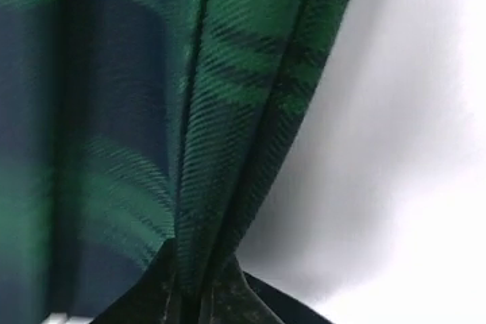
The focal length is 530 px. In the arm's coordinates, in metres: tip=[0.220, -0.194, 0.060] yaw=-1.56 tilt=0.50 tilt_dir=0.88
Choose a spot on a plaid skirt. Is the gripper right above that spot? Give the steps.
Plaid skirt: at (230, 64)
Where the gripper would land: (252, 177)
Offset right in the picture ~ 0.013 m (measured in the arm's xy plane; from this camera angle, the point appears left of the landing spot)
Offset up in the picture ~ 0.059 m
Picture right, in the arm's axes = (cos(yaw), sin(yaw)) = (cos(-1.56), sin(-1.56)) = (0.011, -1.000)
Picture up, in the arm's axes = (-sin(yaw), cos(yaw)) = (1.000, 0.011)
Move = offset right * picture right + offset up * picture up = 0.013 * (0.011, -1.000) + 0.059 * (1.000, 0.011) = (0.059, -0.012) m
New position = tip + move = (0.220, -0.194) + (0.059, -0.012) = (0.279, -0.206) m
Distance to move = sqrt(0.059**2 + (-0.012)**2) = 0.060 m
Lined up (within 0.02 m)? 0.060 >= 0.02, so no
